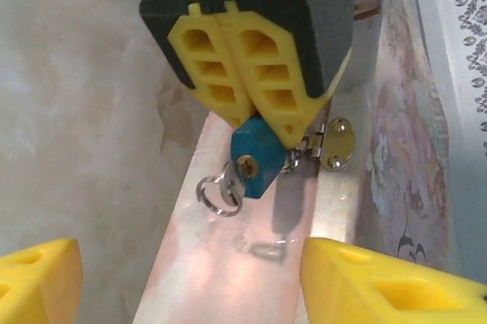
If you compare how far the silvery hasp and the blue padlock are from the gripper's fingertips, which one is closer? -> the blue padlock
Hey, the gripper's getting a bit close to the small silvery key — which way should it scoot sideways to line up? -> right
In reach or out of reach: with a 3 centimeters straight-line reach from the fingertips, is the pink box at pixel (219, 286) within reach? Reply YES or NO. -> NO
